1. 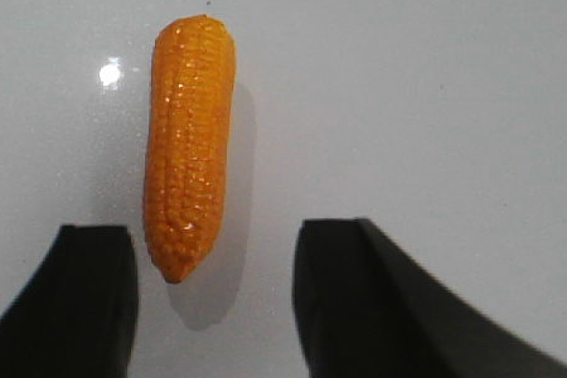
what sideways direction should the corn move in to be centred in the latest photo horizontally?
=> right
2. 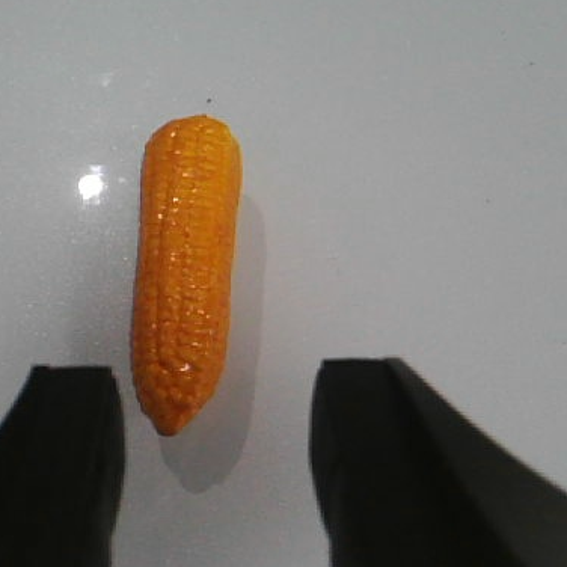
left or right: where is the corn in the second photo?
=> left
